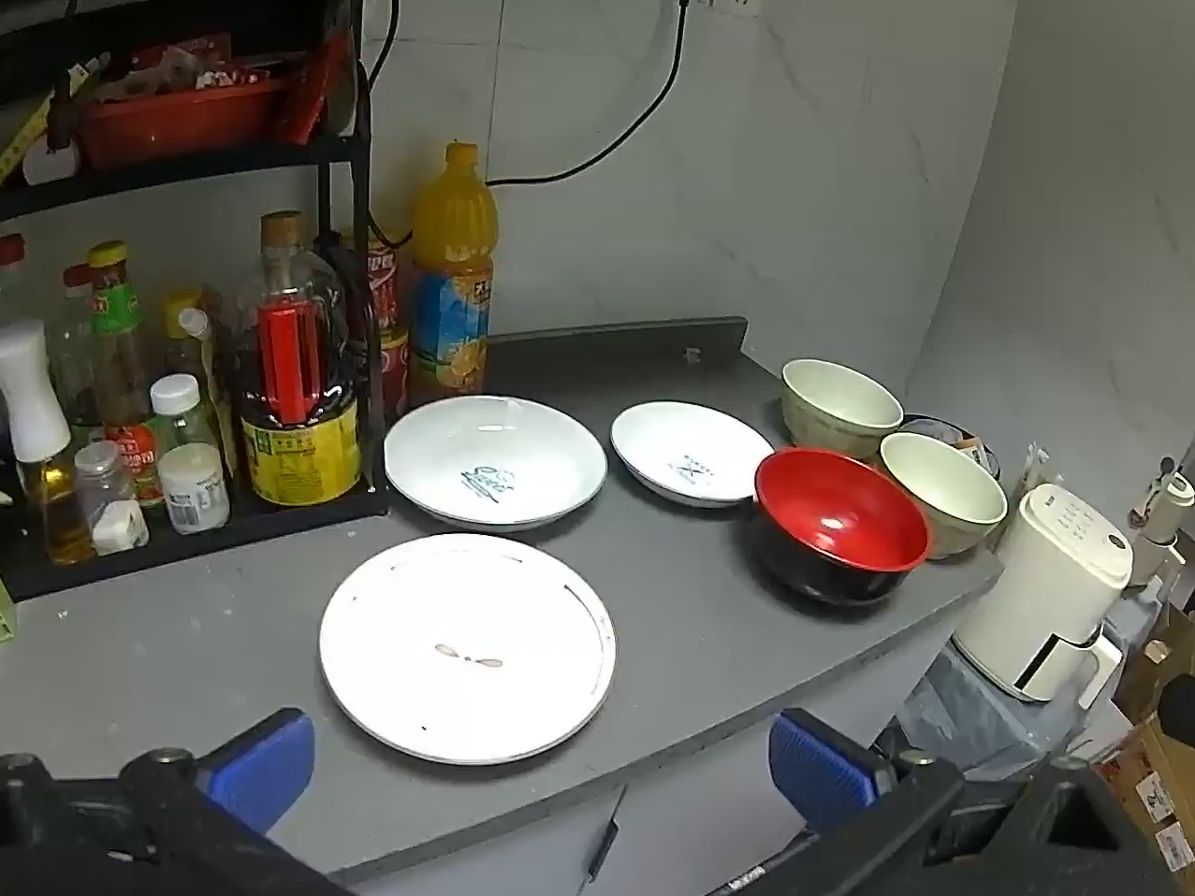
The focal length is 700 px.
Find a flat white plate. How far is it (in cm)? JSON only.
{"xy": [467, 649], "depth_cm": 47.9}
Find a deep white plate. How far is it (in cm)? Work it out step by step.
Pixel: (495, 459)
Endpoints: (386, 464), (607, 464)
Apparent size = 607 − 386 = 221 px
True size ≈ 19.8 cm
Depth = focal length × true size ÷ apparent size = 700 × 19.8 ÷ 221 = 62.7 cm
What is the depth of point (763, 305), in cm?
94.0
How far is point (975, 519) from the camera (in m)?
0.625
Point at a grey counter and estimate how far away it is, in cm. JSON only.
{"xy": [177, 635], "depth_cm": 45.6}
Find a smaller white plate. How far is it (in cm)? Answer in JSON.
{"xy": [691, 453], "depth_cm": 70.7}
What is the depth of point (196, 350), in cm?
46.6
